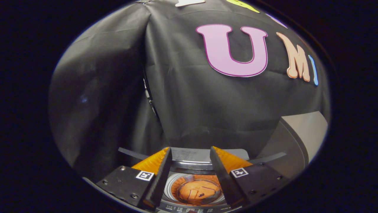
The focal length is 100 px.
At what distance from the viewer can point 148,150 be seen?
15.12 inches

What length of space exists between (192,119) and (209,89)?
0.642 ft

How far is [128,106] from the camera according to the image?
299mm

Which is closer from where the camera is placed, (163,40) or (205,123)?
(163,40)

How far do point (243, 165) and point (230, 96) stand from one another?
1.262 feet

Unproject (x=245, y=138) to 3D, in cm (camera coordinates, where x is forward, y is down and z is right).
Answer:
(49.0, 18.7, 31.5)

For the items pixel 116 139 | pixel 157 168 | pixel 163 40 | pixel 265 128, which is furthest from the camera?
pixel 265 128

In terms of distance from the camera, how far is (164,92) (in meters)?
0.377

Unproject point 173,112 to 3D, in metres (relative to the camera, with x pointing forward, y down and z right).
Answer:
(0.441, 0.011, -0.087)

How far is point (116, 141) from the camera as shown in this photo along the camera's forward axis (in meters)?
0.239

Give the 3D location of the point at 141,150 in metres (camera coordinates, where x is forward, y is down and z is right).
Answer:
(0.352, 0.199, -0.217)

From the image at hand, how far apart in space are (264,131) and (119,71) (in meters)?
0.746

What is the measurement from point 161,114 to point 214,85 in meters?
0.283

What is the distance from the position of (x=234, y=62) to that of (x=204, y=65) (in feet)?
0.430

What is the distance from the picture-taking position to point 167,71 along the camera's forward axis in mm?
371

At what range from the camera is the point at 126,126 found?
291 millimetres

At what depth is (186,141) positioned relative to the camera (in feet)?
1.803

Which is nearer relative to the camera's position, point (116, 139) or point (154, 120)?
point (116, 139)

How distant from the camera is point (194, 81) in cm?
41.7

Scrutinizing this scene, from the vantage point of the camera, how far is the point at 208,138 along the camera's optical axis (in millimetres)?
551

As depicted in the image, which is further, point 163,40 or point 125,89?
point 163,40

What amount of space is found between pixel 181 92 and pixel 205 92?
0.115 metres

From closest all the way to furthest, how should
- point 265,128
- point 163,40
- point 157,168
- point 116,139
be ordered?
1. point 157,168
2. point 116,139
3. point 163,40
4. point 265,128
